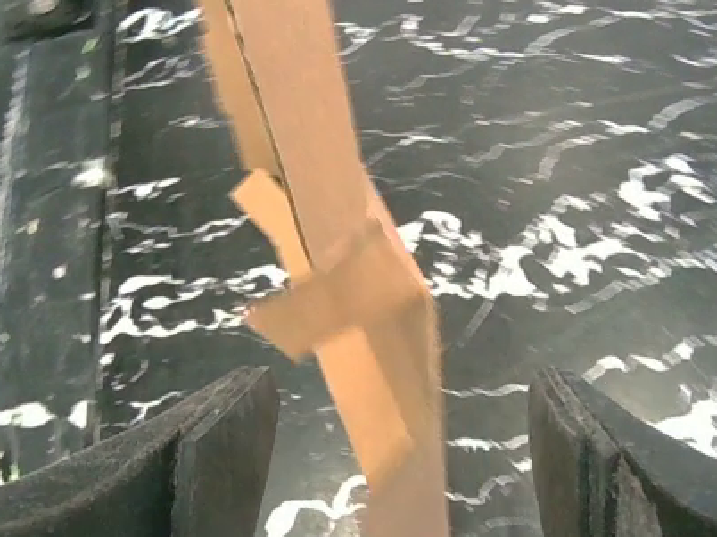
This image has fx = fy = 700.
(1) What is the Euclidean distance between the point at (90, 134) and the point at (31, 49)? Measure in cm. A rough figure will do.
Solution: About 10 centimeters, straight-line.
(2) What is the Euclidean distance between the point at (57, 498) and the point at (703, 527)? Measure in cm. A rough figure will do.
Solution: About 7 centimeters, straight-line.
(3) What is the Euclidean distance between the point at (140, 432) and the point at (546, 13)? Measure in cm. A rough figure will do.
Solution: About 40 centimeters, straight-line.
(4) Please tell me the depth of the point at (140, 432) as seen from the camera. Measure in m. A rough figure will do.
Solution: I'd say 0.11 meters.
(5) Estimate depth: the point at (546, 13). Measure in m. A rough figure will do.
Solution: Somewhere near 0.43 meters.
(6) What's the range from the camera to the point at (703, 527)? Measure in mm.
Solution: About 62 millimeters from the camera.
